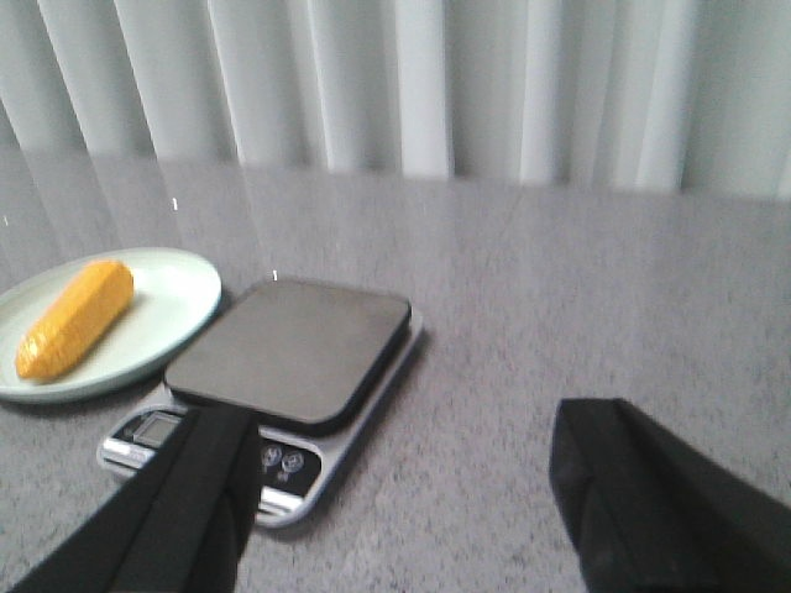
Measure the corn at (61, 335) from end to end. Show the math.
Real span: about 12.1 cm
Endpoints: (26, 377), (124, 264)
Apparent span = sqrt((124 - 26)^2 + (377 - 264)^2) = 150 px
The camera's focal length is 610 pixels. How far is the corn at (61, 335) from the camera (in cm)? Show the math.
Distance = focal length * real span / apparent span = 610 * 12.1 / 150 = 49.2 cm
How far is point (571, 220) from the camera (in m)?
0.624
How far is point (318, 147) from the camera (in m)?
0.834
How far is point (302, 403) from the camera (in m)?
0.377
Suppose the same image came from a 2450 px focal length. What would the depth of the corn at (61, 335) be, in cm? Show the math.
Distance = focal length * real span / apparent span = 2450 * 12.1 / 150 = 197.6 cm
